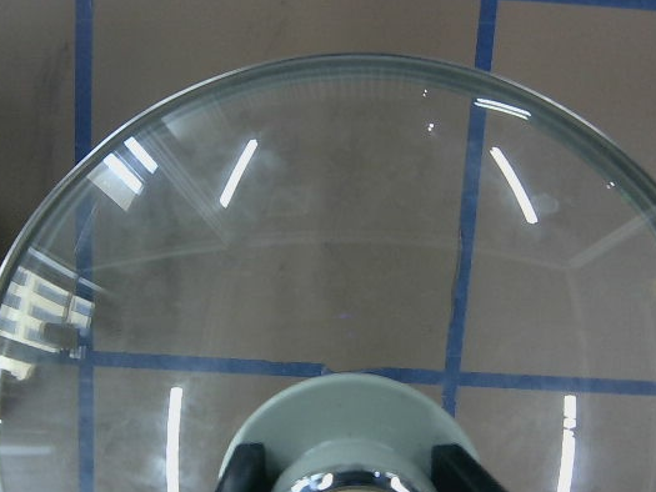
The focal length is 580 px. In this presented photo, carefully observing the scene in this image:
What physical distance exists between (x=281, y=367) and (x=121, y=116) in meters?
0.184

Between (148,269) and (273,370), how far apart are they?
0.113m

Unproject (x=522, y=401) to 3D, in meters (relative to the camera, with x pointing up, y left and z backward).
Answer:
(-0.102, -0.128, -0.382)

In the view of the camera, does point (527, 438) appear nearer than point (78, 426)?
No

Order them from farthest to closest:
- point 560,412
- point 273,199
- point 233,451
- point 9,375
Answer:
point 560,412, point 273,199, point 9,375, point 233,451

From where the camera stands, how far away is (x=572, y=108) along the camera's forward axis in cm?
35.3

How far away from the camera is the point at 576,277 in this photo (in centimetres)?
36.6

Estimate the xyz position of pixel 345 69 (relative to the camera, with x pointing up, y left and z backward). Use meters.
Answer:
(0.065, -0.006, -0.215)

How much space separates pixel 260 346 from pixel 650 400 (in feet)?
0.808

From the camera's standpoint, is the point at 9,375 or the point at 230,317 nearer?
the point at 9,375

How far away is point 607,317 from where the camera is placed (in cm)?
36.9

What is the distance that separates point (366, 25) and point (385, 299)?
0.546ft

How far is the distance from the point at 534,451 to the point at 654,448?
0.228 ft

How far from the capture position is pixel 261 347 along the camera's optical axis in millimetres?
366

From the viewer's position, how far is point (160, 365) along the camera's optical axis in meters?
0.352

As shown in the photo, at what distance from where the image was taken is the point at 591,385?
377 mm

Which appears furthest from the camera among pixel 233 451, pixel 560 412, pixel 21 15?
pixel 560 412

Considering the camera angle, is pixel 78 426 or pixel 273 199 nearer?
pixel 273 199

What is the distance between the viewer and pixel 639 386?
0.368 meters

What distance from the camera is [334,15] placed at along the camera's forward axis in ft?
1.112

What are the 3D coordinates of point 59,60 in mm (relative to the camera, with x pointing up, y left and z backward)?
(109, 158, -336)

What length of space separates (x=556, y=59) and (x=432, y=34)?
75 mm

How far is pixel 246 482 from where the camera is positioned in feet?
0.427
